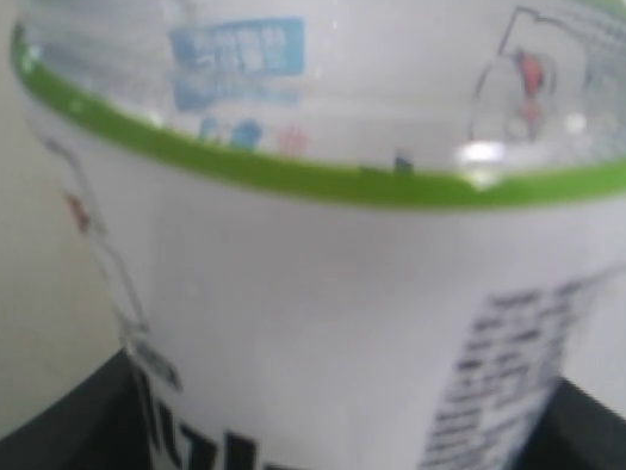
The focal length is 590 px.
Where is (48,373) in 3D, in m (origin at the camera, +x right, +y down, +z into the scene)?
(-0.100, 0.052, 0.229)

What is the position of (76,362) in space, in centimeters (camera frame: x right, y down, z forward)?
(-9.1, 4.9, 23.4)

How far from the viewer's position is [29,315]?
0.830 ft

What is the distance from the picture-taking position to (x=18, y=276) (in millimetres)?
273

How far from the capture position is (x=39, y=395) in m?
0.221

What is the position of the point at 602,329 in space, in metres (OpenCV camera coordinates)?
(0.125, 0.041, 0.259)

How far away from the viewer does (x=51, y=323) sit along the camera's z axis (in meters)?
0.250

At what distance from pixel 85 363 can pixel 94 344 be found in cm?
1.0

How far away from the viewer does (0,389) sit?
222 millimetres

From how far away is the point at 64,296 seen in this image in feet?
0.864

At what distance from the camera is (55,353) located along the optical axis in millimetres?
237

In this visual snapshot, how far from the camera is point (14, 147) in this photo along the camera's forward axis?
1.211ft

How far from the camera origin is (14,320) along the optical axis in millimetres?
251
